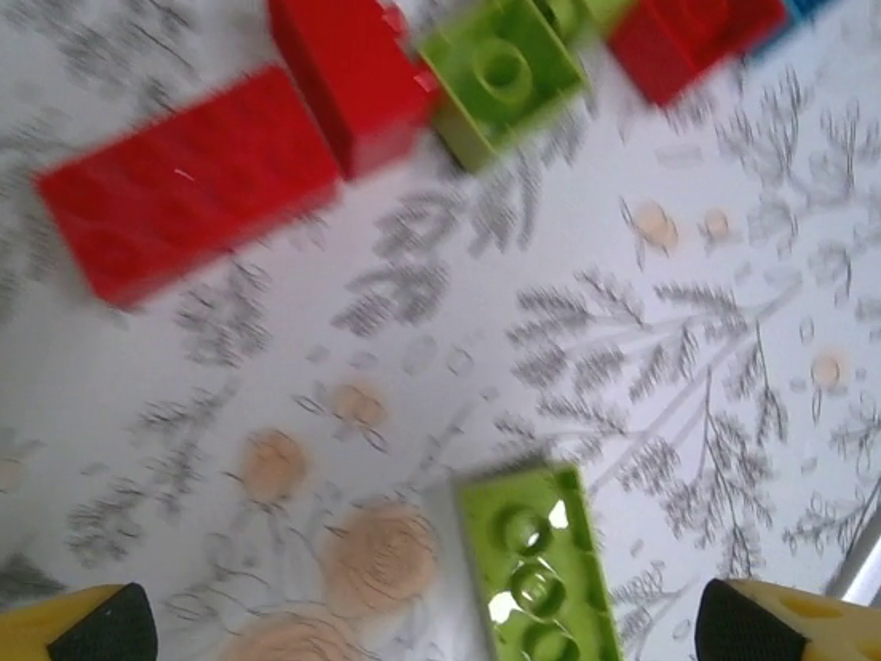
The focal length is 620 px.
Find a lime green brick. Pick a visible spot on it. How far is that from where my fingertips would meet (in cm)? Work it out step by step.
Where the fingertips would meet: at (424, 611), depth ~ 9.4 cm
Lime green brick: at (543, 591), depth ~ 16.0 cm
Ahead = object depth - fingertip depth = 16.0 - 9.4 = 6.6 cm
Right of the fingertips ~ 3.2 cm
Down from the fingertips ~ 1.9 cm
Straight-line distance = sqrt(ahead**2 + right**2 + down**2) = sqrt(6.6**2 + 3.2**2 + 1.9**2) = 7.6 cm
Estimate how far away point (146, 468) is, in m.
0.16
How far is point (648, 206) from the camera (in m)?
0.18
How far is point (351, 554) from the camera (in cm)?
16.4
